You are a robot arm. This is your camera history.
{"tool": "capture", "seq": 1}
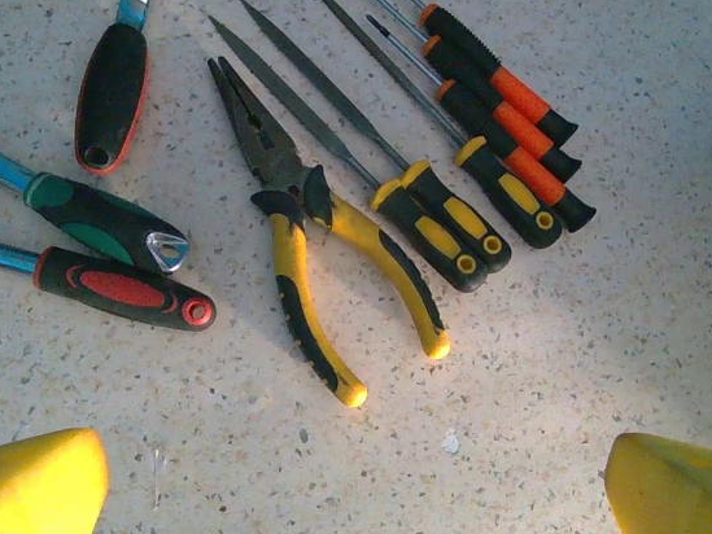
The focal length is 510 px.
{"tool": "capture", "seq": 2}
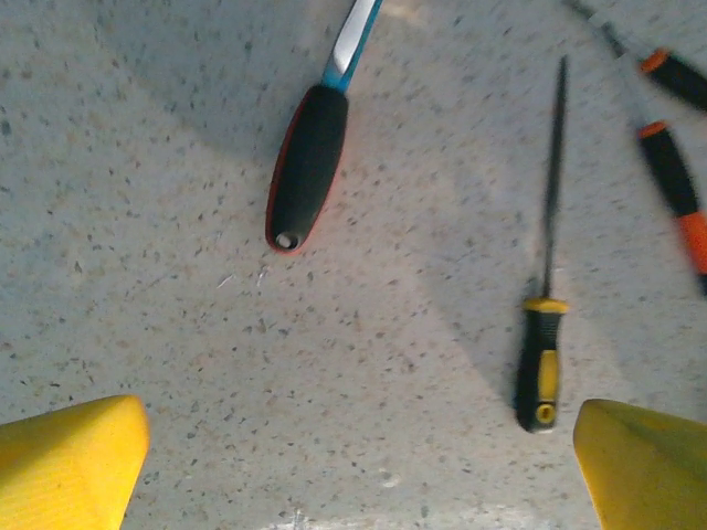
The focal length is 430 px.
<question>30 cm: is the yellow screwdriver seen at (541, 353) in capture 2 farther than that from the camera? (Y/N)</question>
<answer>N</answer>
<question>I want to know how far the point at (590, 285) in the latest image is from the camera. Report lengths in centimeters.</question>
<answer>20.6 cm</answer>
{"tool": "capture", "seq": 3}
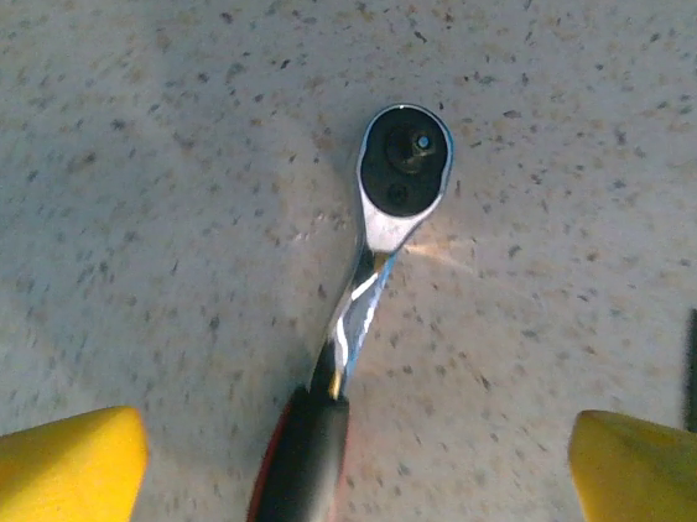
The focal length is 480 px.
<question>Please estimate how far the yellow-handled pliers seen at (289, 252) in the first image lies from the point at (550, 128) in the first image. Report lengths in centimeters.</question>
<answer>14.2 cm</answer>
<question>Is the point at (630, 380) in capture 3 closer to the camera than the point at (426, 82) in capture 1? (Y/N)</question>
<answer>Y</answer>
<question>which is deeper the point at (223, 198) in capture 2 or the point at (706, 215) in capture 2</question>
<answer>The point at (706, 215) in capture 2</answer>
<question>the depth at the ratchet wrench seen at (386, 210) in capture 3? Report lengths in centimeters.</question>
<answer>12.6 cm</answer>
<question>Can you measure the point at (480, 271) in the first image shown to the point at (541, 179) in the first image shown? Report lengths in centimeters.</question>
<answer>5.9 cm</answer>
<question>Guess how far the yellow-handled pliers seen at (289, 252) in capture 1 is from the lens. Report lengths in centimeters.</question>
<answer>20.6 cm</answer>
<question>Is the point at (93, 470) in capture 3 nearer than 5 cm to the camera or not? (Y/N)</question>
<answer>N</answer>
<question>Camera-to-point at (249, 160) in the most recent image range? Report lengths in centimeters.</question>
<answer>14.2 cm</answer>
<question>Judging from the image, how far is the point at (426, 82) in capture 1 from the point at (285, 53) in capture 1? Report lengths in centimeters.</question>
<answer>6.9 cm</answer>
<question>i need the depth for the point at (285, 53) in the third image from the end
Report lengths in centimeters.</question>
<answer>23.8 cm</answer>
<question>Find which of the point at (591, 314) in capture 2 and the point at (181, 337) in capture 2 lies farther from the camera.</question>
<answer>The point at (591, 314) in capture 2</answer>
